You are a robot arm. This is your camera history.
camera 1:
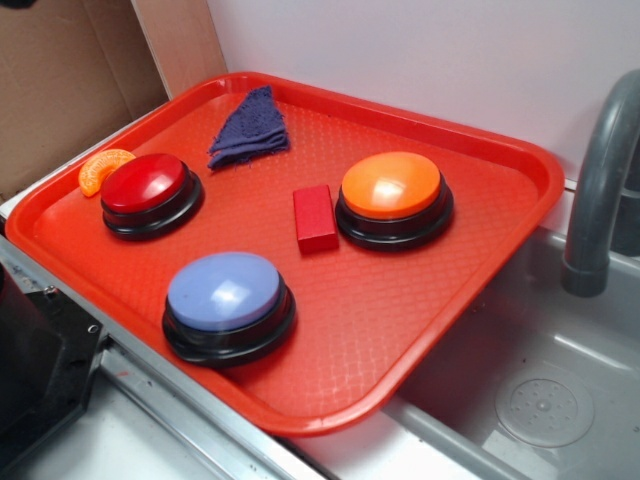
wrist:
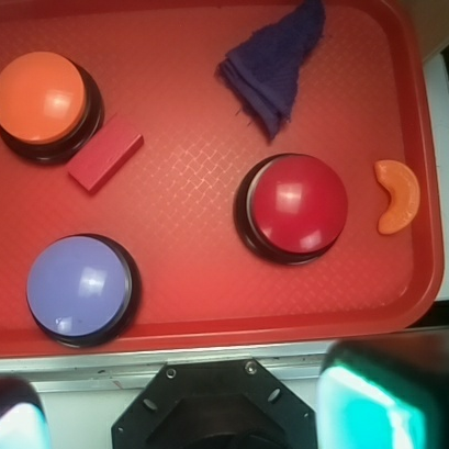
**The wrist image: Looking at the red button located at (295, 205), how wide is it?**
About 0.076 metres

